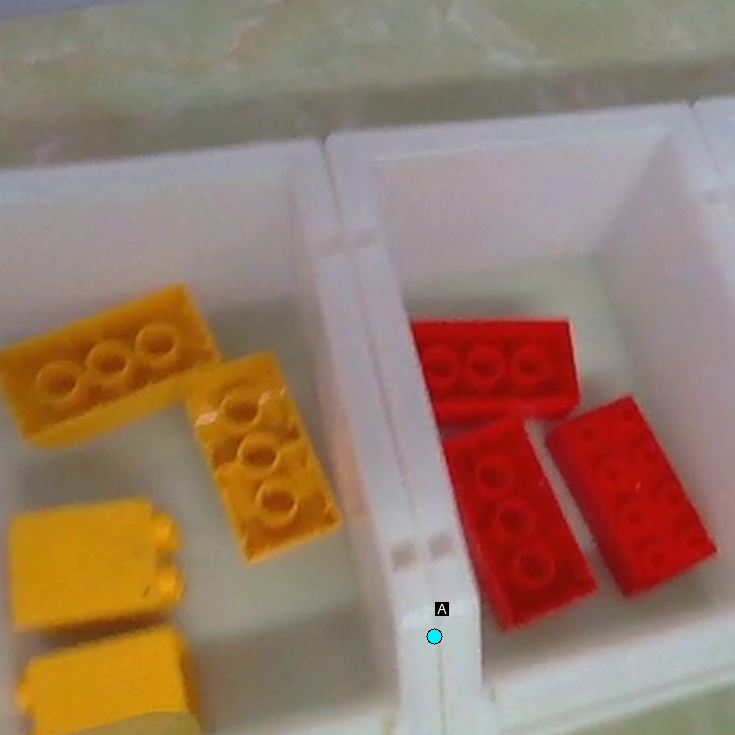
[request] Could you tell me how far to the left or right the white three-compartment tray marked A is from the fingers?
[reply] 1.3 centimetres to the left
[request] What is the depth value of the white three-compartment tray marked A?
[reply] about 21.2 centimetres
